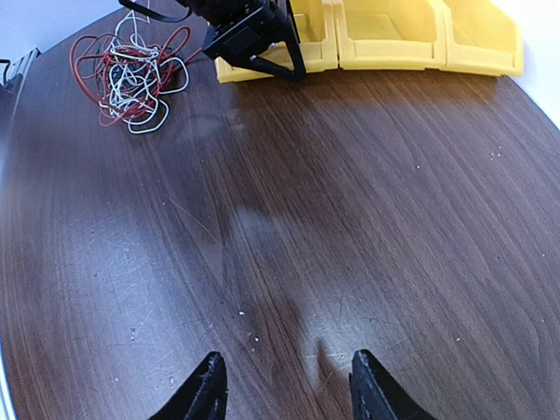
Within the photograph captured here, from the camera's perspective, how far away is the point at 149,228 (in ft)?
0.772

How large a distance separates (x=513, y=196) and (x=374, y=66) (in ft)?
0.639

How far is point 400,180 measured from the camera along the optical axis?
23.9 centimetres

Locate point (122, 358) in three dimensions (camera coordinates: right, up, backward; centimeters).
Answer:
(-12.6, -11.7, -18.8)

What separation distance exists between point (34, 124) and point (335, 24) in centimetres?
43.5

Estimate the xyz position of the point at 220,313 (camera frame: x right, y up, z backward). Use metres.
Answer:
(-0.046, -0.076, -0.202)

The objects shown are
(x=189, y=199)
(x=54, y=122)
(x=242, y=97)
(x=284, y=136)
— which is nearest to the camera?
(x=189, y=199)

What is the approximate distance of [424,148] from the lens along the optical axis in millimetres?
252

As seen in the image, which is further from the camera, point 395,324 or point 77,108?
point 77,108

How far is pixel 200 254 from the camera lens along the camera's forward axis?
22.3 cm

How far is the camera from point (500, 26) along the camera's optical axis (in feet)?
0.865

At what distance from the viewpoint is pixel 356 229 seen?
0.223 metres

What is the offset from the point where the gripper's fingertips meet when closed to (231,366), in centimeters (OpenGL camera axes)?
(-3.9, -5.6, -9.3)

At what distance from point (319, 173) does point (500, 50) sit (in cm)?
30.7

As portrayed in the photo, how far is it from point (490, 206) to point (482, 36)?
272 millimetres

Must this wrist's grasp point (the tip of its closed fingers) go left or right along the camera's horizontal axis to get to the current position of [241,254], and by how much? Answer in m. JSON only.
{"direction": "left", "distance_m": 0.034}

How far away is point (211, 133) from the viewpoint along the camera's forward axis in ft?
0.902

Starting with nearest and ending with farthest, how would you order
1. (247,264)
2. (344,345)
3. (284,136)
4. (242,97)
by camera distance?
1. (344,345)
2. (247,264)
3. (284,136)
4. (242,97)

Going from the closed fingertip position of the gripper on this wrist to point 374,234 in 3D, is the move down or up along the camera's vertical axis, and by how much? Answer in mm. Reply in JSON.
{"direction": "up", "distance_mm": 34}

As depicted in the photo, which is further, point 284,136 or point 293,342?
point 284,136

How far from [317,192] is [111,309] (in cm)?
19.7

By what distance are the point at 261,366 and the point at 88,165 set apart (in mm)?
266

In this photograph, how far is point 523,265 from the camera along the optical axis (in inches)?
7.71

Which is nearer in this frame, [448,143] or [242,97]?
[448,143]

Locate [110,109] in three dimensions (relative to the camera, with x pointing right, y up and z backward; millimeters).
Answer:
(-187, 106, -270)

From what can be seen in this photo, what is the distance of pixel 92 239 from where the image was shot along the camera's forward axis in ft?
0.770

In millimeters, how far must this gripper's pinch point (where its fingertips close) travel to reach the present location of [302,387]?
108
